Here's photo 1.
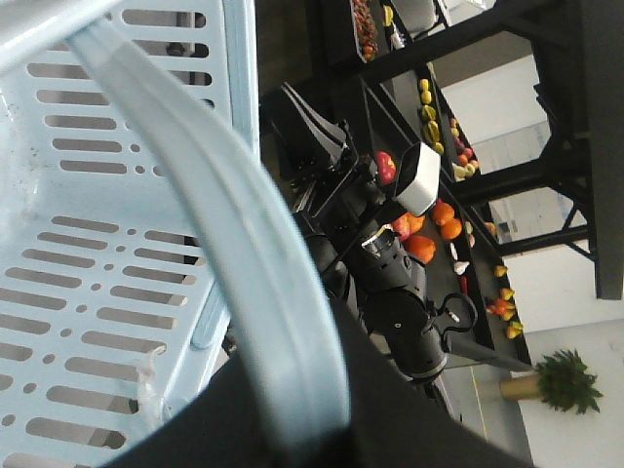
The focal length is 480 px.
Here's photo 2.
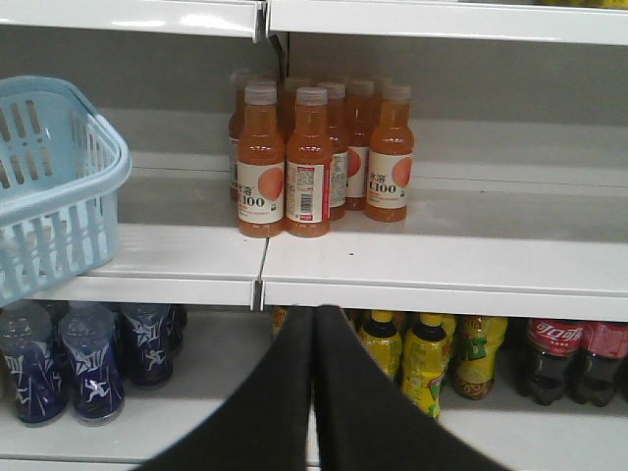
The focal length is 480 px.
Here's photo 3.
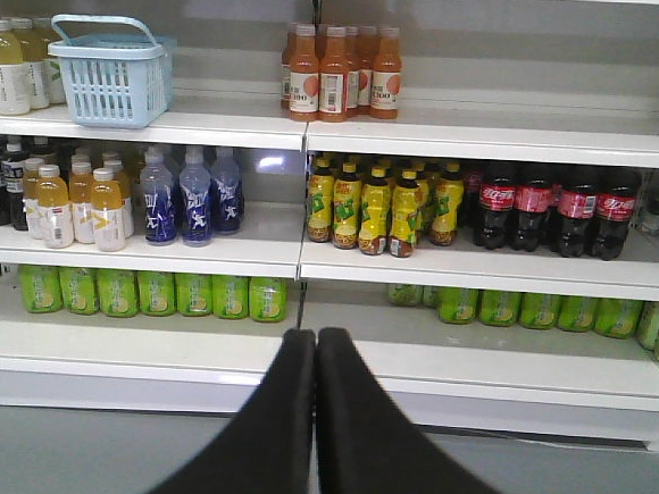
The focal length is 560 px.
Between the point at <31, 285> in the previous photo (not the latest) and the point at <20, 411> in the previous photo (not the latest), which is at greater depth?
The point at <20, 411> in the previous photo (not the latest) is more distant.
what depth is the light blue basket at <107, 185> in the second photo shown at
51 cm or so.
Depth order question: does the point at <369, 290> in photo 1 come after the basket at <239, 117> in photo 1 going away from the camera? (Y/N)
Y.
